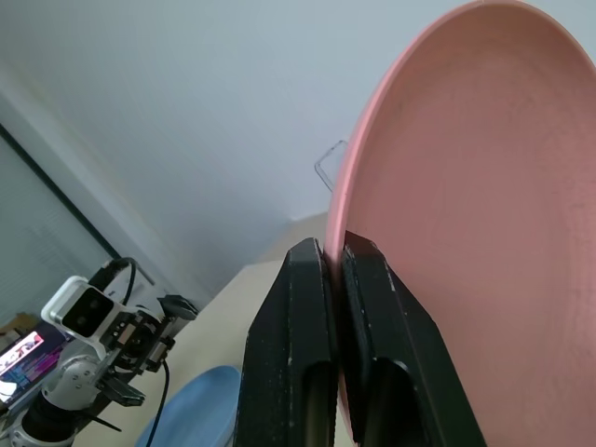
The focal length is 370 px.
Looking through the camera, point (169,305) is about 37.5 centimetres away.
Looking through the camera, point (426,82) is about 12.5 centimetres away.
Looking through the camera, point (158,331) is about 36.8 centimetres away.
Looking through the camera, point (482,251) is about 14.9 centimetres away.
Looking through the camera, point (330,402) is about 6.1 centimetres away.
